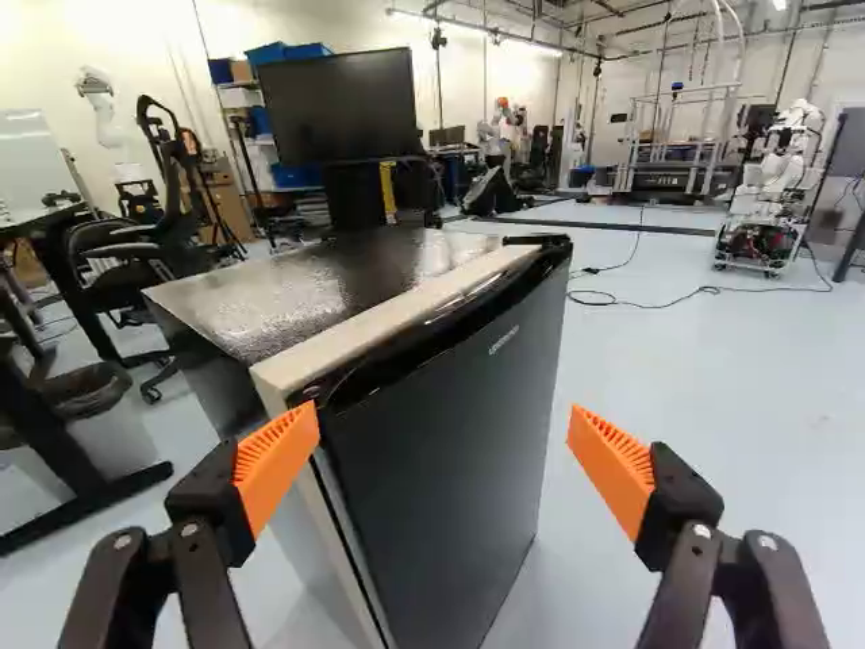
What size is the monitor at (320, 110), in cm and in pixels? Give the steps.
True size ≈ 158.6 cm
Opposite edges: (269, 117), (414, 100)
Size in the image = √((414 - 269)² + (117 - 100)²) = 146 px
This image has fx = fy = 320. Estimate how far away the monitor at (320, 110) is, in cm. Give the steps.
Distance = focal length · true size / size in the image = 320 · 158.6 / 146 = 347.6 cm
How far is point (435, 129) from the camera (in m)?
6.538
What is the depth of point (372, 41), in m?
5.261
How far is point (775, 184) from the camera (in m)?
2.205
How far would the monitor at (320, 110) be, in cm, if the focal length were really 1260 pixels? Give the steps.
Distance = focal length · true size / size in the image = 1260 · 158.6 / 146 = 1368.7 cm
